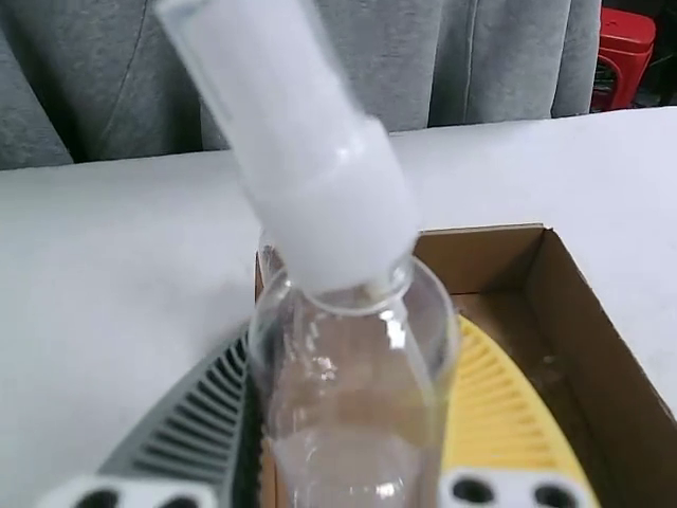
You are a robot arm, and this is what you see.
Depth comparison of pixel (287, 91) and pixel (588, 376): the farther is pixel (588, 376).
The distance between the lens and pixel (624, 37) is 128 cm.
Measured from the camera, the farther of pixel (401, 334) and pixel (583, 89) is pixel (583, 89).
Pixel (95, 327) lies at roughly 29 cm from the camera.
The z-distance from the camera to pixel (471, 52) is 40 cm.
The segment joining pixel (95, 327) and pixel (583, 89) has a length of 46 cm.
Measured in 3D, the distance from pixel (588, 376) to pixel (471, 52) is 28 cm.
